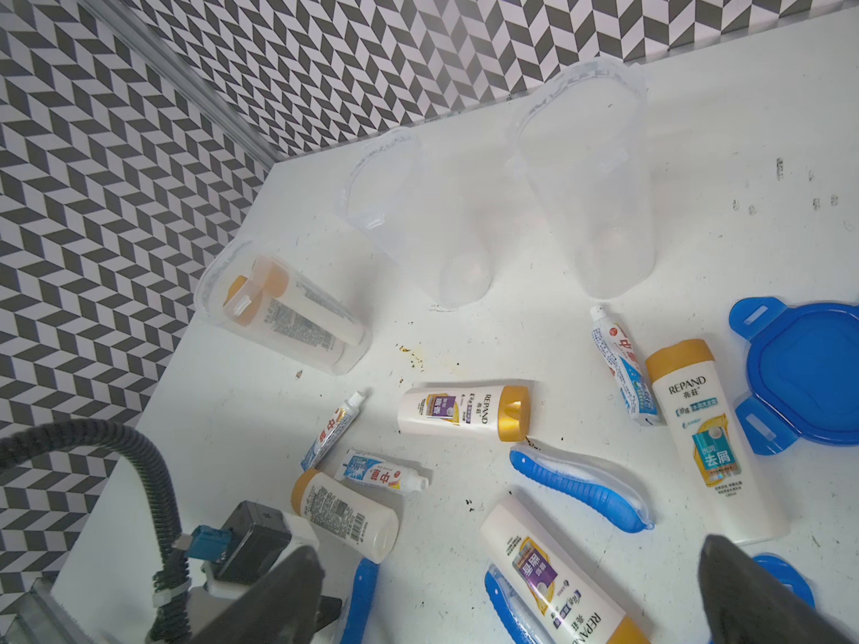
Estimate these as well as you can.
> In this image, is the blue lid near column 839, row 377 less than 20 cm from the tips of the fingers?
Nope
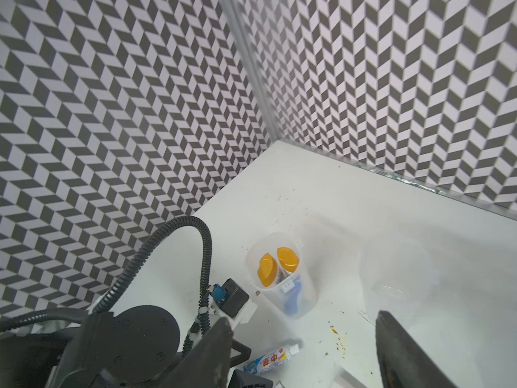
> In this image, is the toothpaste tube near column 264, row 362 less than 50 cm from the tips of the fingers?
Yep
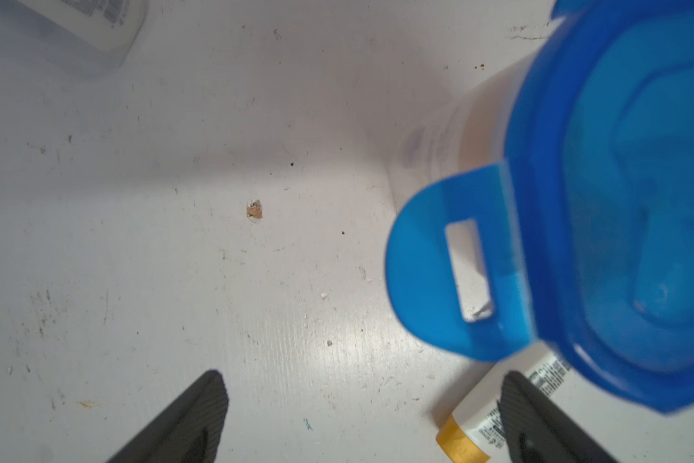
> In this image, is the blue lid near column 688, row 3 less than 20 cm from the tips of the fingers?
Yep
